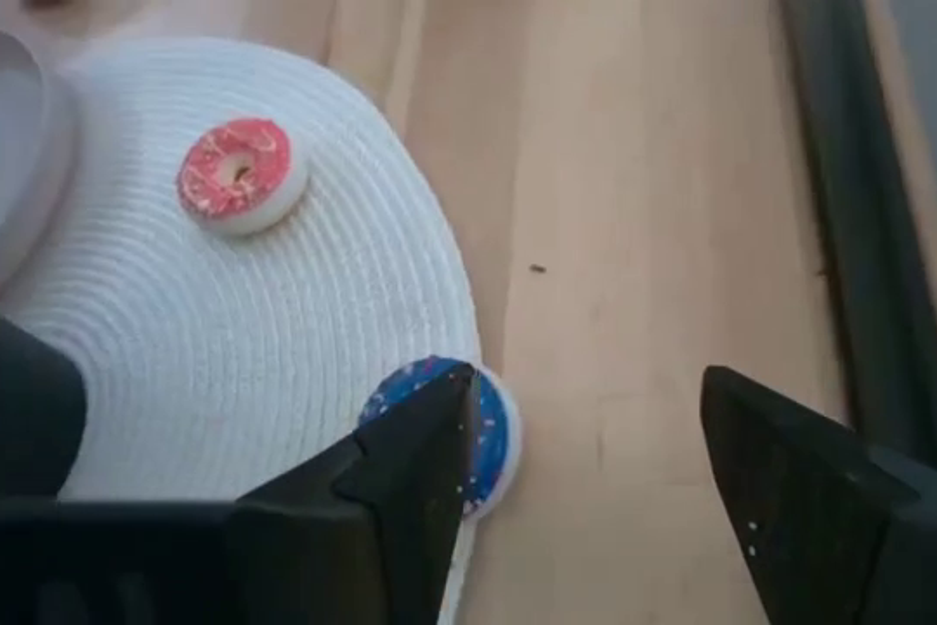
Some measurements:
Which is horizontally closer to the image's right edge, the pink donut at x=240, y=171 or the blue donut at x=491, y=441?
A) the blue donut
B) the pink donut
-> A)
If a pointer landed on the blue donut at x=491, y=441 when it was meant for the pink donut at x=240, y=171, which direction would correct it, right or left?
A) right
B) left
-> B)
